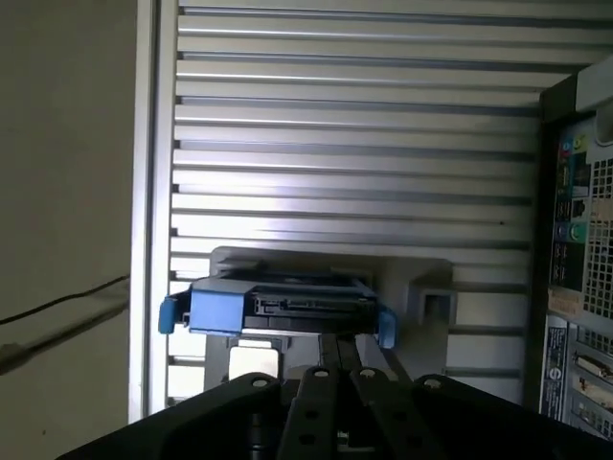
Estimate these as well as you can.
In terms of distance to the camera, between the spot at pixel (x=421, y=76) and the spot at pixel (x=409, y=397) the larger belongs to the spot at pixel (x=421, y=76).
The spot at pixel (x=126, y=140) is at a depth of 1119 mm.
The estimated depth of the spot at pixel (x=81, y=392) from the camera is 1167 mm.
